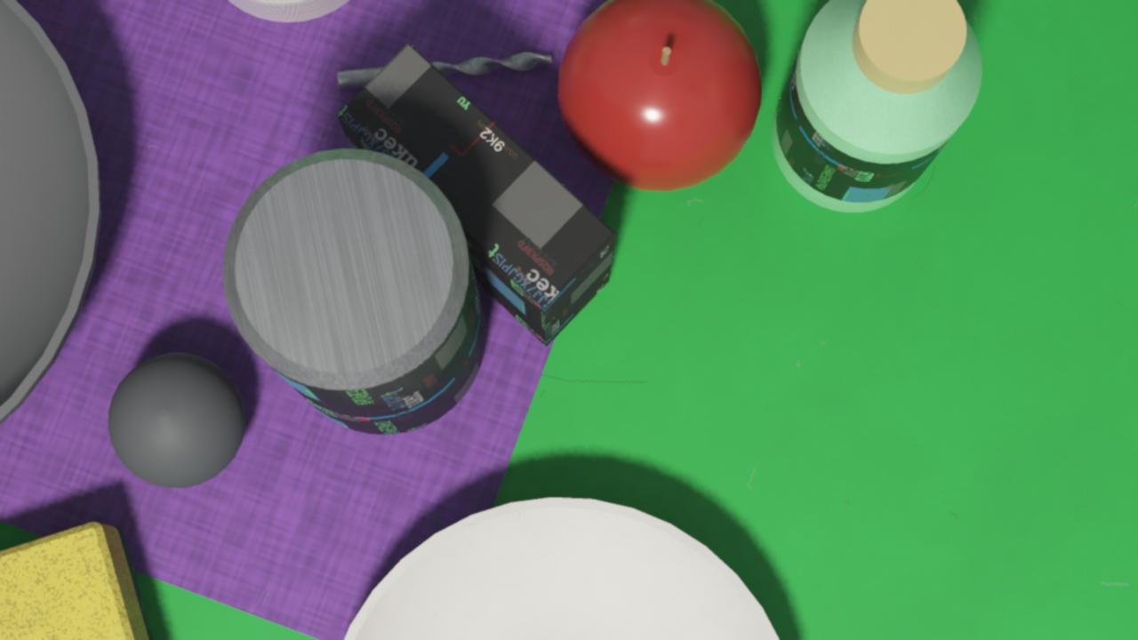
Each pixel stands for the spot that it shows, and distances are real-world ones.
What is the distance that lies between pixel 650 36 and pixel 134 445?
20.2 cm

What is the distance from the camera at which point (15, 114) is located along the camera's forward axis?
0.608m

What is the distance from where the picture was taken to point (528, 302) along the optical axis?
0.554 meters

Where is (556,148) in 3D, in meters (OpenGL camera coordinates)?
(-0.004, 0.058, -0.623)

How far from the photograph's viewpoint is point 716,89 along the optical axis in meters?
0.567

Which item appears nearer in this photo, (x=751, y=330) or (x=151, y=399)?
(x=151, y=399)

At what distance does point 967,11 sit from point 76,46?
30.4 centimetres

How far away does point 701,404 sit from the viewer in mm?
610

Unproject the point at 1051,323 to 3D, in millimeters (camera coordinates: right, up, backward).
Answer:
(161, -1, -615)

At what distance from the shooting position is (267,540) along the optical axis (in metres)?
0.600

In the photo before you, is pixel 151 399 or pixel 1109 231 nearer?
pixel 151 399

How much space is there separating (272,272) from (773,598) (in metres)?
0.209

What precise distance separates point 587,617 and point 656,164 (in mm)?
146

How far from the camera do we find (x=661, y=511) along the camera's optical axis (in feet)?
1.983

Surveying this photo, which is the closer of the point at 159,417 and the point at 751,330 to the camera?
the point at 159,417

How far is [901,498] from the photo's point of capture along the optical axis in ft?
1.986

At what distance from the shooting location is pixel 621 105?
22.32 inches
